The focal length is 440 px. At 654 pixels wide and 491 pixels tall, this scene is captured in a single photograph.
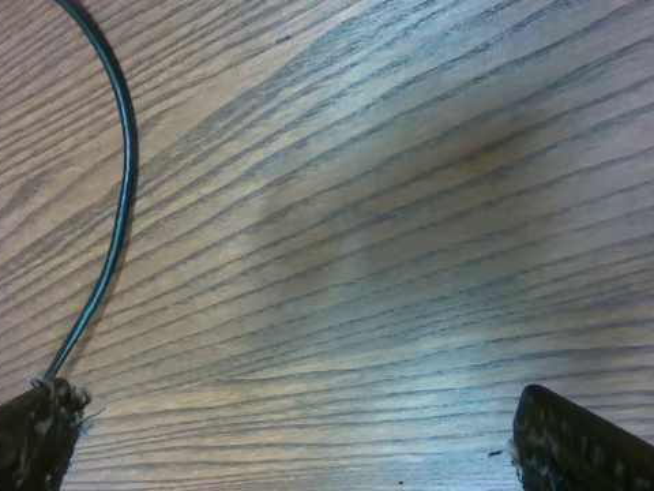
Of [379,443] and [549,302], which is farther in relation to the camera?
[379,443]

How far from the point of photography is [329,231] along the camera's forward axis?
0.173m

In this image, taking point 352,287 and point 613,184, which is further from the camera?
point 352,287

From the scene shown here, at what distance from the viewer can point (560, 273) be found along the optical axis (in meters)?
0.158

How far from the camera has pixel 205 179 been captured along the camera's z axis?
0.587 ft

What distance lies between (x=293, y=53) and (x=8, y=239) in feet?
0.565

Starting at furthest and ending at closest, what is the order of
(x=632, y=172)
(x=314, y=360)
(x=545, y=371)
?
(x=314, y=360) → (x=545, y=371) → (x=632, y=172)

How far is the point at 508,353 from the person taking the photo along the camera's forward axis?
171 millimetres

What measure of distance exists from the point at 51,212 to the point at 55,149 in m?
0.031

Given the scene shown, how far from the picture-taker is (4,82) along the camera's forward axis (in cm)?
18.8

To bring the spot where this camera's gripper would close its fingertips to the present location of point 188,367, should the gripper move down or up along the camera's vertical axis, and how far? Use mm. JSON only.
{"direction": "down", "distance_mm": 24}

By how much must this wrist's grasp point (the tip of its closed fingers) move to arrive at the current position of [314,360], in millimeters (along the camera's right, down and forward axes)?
(0, 15, 96)

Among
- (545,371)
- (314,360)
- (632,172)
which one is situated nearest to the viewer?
(632,172)

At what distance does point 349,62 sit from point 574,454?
0.426 feet

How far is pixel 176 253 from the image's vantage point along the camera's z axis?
0.192 metres

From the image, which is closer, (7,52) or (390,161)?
(390,161)

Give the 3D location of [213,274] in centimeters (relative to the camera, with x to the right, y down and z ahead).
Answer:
(-5.0, 1.3, 19.1)

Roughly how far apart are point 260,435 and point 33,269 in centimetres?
14.1

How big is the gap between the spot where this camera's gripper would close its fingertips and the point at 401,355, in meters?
0.094

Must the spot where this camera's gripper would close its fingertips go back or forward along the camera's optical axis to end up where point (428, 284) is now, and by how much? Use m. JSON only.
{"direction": "forward", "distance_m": 0.075}

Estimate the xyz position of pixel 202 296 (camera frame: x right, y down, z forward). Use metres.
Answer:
(-0.056, 0.023, 0.196)

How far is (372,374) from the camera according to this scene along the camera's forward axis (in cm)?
18.6

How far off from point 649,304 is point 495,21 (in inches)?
4.22

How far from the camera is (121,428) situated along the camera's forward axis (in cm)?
23.2

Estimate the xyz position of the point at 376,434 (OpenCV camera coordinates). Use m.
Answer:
(0.021, 0.083, 0.195)

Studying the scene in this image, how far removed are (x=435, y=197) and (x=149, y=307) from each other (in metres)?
0.138

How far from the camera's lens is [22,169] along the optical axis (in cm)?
19.9
